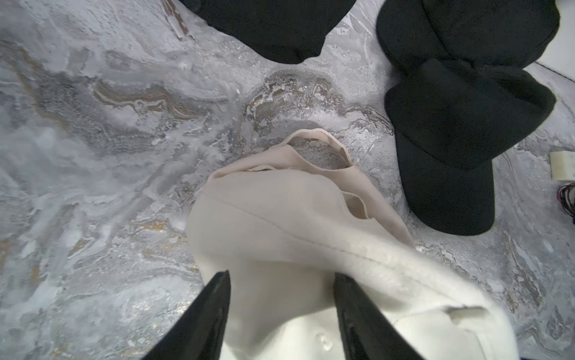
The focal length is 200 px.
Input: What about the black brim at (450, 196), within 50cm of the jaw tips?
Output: yep
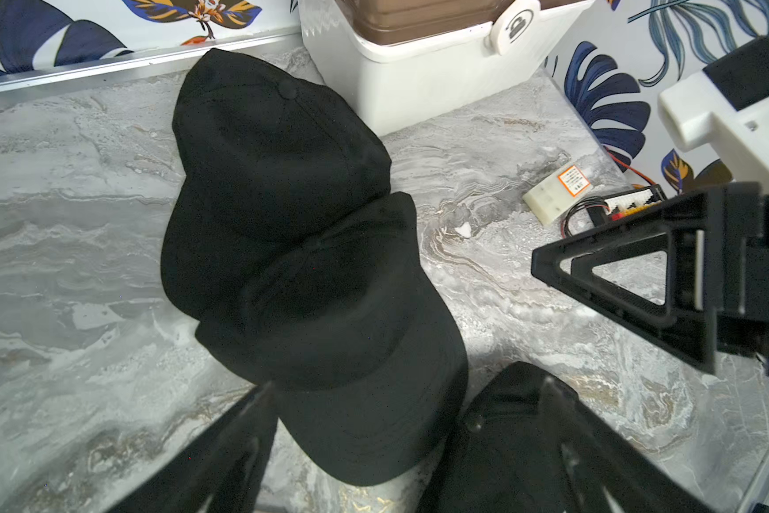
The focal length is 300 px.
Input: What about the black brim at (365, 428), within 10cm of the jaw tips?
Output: nope
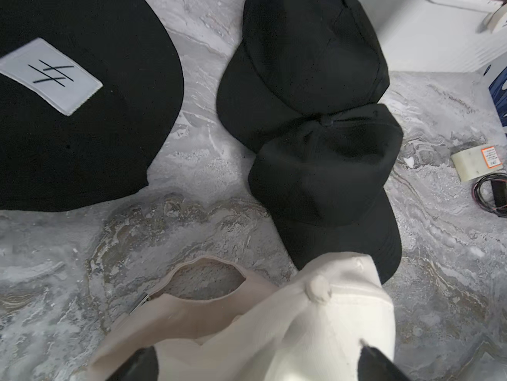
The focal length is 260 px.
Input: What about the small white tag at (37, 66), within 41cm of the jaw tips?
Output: yep
